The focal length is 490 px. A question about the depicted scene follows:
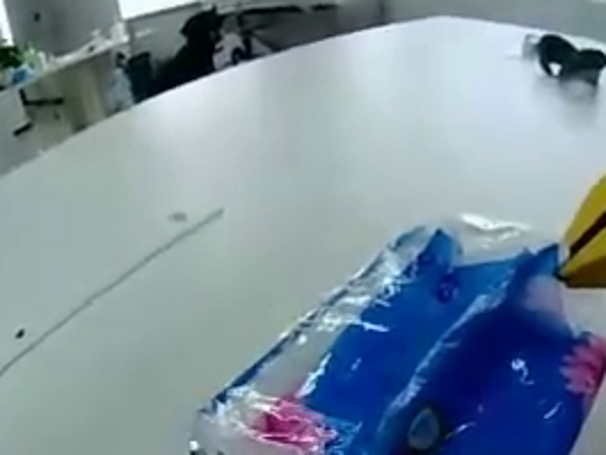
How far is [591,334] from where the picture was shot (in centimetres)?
15.9

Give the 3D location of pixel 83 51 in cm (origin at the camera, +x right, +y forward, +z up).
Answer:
(-155.2, 308.4, 134.3)

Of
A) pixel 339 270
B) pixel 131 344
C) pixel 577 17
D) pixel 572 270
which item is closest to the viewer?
pixel 572 270

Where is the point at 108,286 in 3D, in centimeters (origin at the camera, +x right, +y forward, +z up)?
(-17.5, 41.0, -4.6)

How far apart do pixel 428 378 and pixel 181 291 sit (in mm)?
280

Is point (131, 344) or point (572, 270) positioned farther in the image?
point (131, 344)

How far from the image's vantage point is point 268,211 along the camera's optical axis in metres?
0.48

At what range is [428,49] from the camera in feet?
3.67

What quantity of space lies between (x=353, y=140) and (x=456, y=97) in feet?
0.83

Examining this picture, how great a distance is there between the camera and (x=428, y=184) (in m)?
0.48

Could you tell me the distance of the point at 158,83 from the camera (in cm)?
247.5

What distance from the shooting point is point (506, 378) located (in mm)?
149

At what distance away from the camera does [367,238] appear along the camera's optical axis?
1.345 feet

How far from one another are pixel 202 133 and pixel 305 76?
1.049 ft

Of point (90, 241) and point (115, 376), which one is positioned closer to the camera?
point (115, 376)

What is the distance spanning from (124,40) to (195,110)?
7.675 feet

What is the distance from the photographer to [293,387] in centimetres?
15.0

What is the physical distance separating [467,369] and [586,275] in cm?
6.1

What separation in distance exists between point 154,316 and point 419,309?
0.25 meters

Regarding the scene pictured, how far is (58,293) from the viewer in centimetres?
41.6

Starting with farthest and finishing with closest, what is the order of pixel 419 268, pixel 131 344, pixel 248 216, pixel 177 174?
pixel 177 174 → pixel 248 216 → pixel 131 344 → pixel 419 268

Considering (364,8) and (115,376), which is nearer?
(115,376)

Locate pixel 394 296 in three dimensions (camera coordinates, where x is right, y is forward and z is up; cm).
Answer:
(3.4, 17.8, -2.5)
